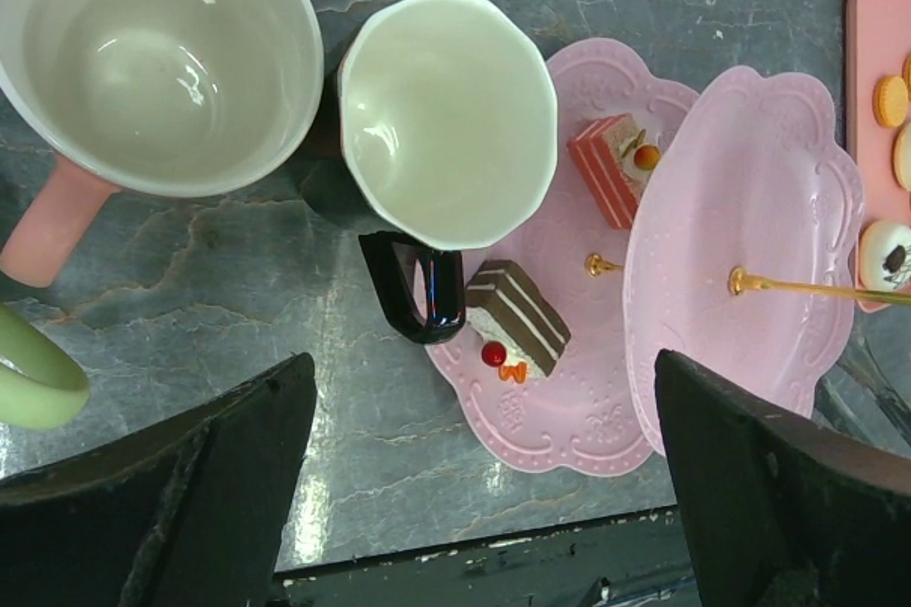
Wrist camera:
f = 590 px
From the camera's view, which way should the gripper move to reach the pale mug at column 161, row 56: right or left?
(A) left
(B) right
A
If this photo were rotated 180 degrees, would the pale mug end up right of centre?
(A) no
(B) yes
B
